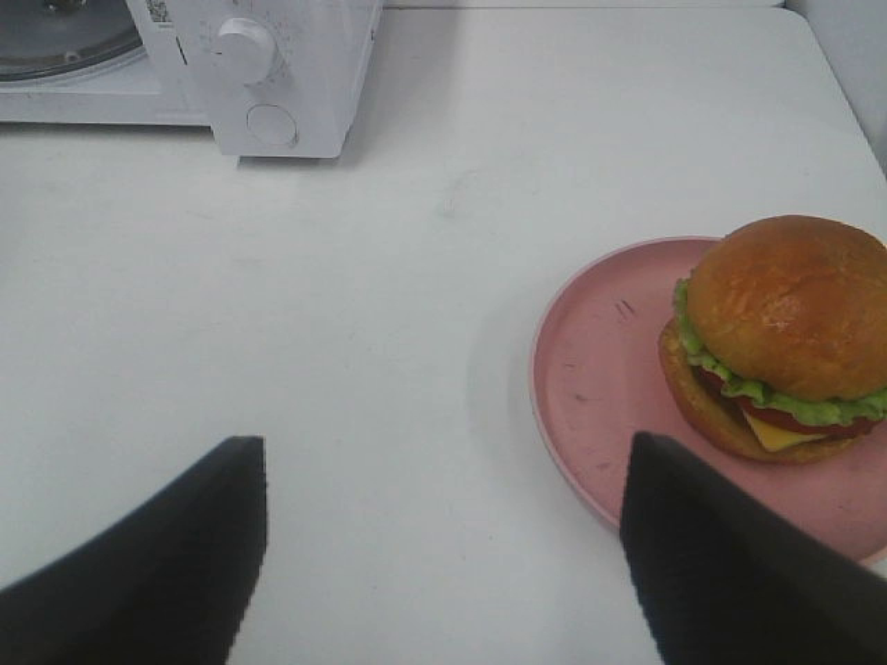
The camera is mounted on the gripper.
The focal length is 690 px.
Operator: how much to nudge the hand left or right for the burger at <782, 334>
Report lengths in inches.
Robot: 6 inches to the right
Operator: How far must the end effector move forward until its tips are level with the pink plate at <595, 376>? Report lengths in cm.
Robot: around 25 centimetres
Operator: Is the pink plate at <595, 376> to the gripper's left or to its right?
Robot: right
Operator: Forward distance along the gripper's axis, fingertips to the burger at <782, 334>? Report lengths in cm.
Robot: around 16 centimetres
